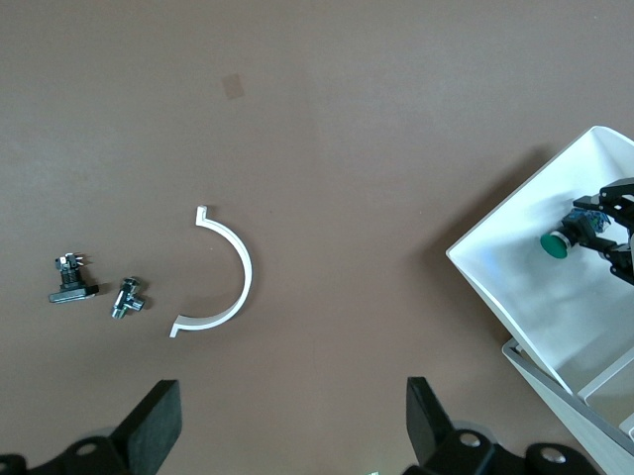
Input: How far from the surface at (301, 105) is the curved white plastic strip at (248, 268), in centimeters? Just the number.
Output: 24.0
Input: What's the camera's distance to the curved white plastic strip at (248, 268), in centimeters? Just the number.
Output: 55.1
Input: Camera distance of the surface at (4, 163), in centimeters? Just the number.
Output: 50.7
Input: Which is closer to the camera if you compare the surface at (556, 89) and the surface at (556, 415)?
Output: surface at (556, 89)
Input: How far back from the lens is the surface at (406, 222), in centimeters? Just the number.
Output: 56.5
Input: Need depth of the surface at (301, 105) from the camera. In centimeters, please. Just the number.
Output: 52.3
